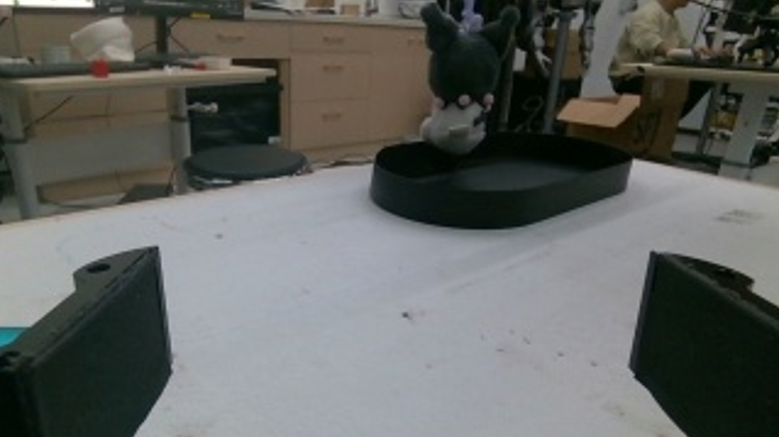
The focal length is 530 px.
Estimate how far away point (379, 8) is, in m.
3.239
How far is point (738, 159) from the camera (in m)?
1.937
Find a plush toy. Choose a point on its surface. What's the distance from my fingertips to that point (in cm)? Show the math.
Where the fingertips would meet: pixel (391, 281), depth ≈ 11.4 cm
Plush toy: pixel (470, 45), depth ≈ 45.5 cm
Forward = object depth - fingertip depth = 45.5 - 11.4 = 34.1 cm
Right of the fingertips ≈ 9.6 cm
Down from the fingertips ≈ -18.1 cm
Straight-line distance = sqrt(forward^2 + right^2 + down^2) = sqrt(34.1^2 + 9.6^2 + (-18.1)^2) = 39.8 cm
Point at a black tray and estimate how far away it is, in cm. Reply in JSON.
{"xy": [496, 196], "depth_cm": 38.3}
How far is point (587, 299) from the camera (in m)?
0.294
